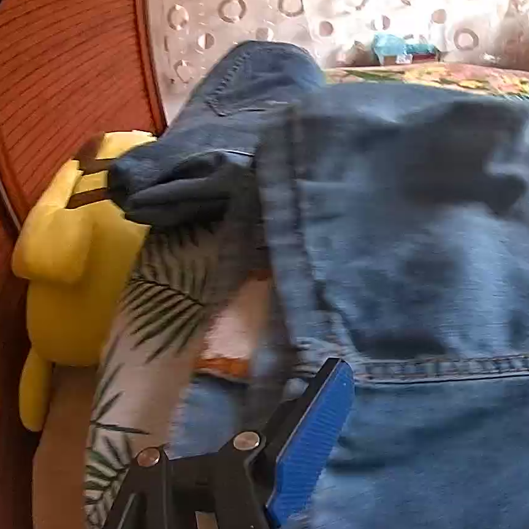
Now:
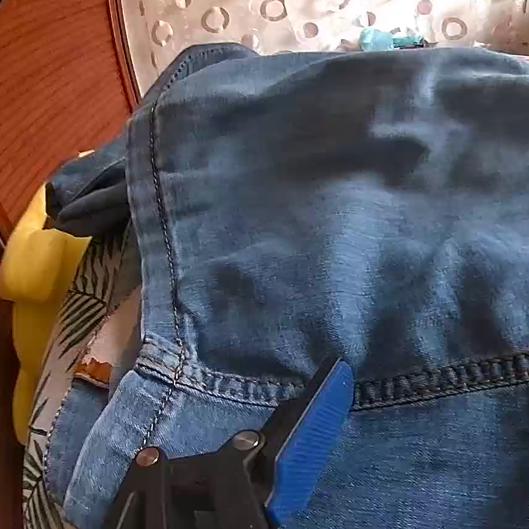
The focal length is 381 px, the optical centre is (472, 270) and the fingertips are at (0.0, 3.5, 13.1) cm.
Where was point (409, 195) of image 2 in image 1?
[512, 224]
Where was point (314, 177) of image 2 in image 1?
[436, 199]
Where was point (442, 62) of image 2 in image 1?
out of view
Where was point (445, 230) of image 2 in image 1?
out of view
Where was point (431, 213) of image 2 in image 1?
out of view
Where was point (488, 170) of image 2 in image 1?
out of view
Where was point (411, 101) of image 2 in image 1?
[517, 146]
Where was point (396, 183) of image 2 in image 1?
[502, 213]
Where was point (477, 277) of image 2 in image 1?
out of view
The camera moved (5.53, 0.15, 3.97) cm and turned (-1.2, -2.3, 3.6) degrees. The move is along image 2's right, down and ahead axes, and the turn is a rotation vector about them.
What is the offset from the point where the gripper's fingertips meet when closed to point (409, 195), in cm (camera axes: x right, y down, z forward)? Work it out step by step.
Match in image 1: (512, 224)
Lens distortion: small
Corrected for the turn = (512, 224) rotated by (1.2, 2.3, -3.6) degrees = (524, 213)
Shift in x = 524 - 409 = 115 px
Pixels from centre = 524 - 472 = 52 px
Depth = (focal length * move right - pixels from centre * move ahead) / shift = (381 * 5.53 - 52 * 3.97) / 115 = (2106.93 - 206.44) / 115 = 1900.49 / 115 = 16.5 cm
Right of the camera = (x - centre x) * depth / focal length = (409 - 472) * 16.5 / 381 = -2.7 cm
Down from the camera = (y - centre y) * depth / focal length = (195 - 270) * 16.5 / 381 = -3.2 cm
Offset = (right, down, depth) - fingertips = (-2.7, -3.2, 16.5) - (0.0, 3.5, 13.1) = (-2.7, -6.7, 3.4) cm
Between the fingers? no
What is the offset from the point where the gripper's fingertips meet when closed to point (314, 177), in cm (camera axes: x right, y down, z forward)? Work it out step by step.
Match in image 1: (436, 199)
Lens distortion: too large to triangulate
Depth: about 14.9 cm
Right of the camera: about -6.8 cm
Down from the camera: about -4.0 cm
Offset = (right, down, depth) - fingertips = (-6.8, -4.0, 14.9) - (0.0, 3.5, 13.1) = (-6.8, -7.5, 1.8) cm
Between the fingers? no
